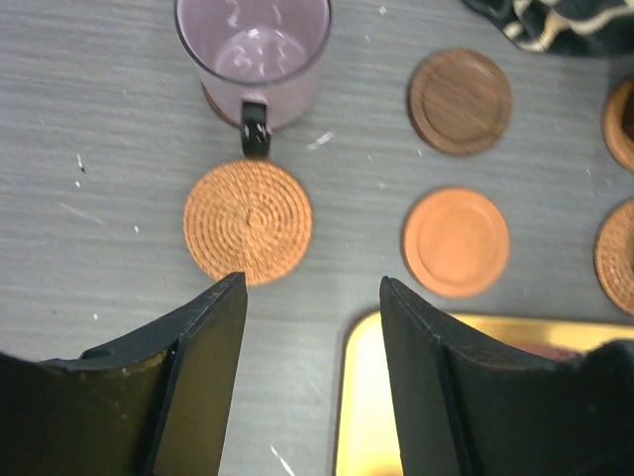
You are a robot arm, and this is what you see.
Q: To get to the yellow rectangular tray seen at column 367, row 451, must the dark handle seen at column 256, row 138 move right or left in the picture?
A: right
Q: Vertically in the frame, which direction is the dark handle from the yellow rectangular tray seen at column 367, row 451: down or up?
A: up
